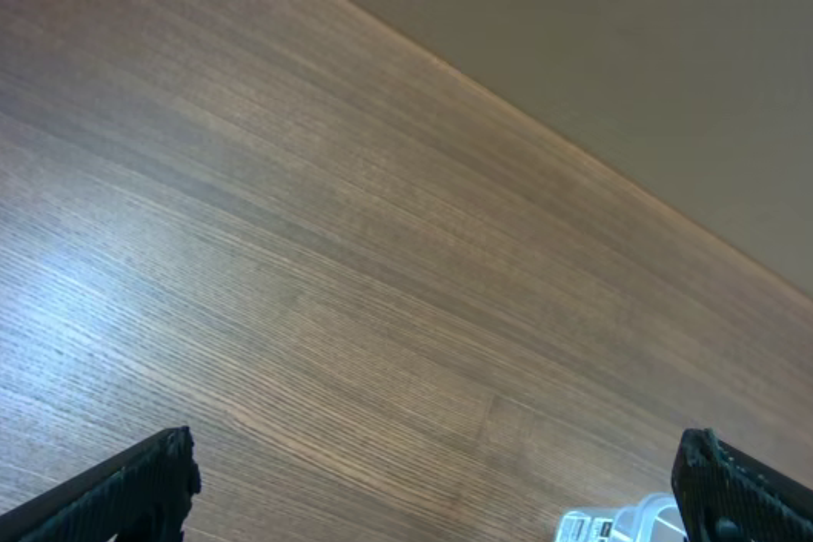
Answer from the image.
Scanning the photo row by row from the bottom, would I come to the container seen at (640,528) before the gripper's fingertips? yes
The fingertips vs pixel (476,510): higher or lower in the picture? higher
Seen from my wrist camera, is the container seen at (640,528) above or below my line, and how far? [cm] down by 17.6
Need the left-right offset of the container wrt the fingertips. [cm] right by 11.4
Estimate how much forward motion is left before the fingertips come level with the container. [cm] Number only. 11.6
